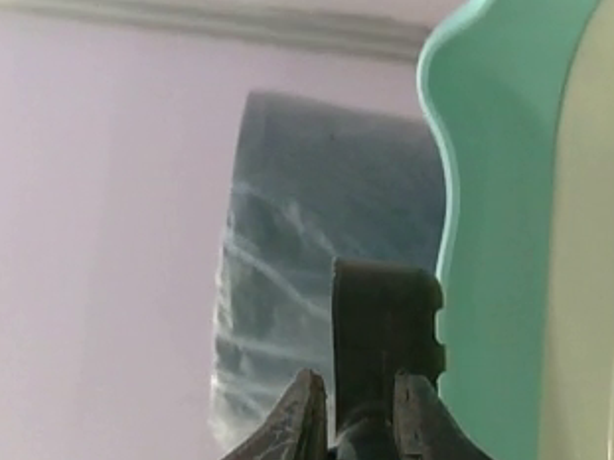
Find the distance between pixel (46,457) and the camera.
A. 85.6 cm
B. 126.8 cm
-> A
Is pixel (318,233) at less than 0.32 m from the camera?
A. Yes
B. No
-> B
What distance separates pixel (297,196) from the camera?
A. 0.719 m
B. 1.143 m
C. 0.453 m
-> C
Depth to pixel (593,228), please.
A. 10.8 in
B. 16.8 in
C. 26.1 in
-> B
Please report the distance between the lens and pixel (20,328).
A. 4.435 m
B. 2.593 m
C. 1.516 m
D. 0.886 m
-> D
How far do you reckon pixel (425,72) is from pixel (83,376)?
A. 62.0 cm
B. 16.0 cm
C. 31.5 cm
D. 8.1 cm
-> A
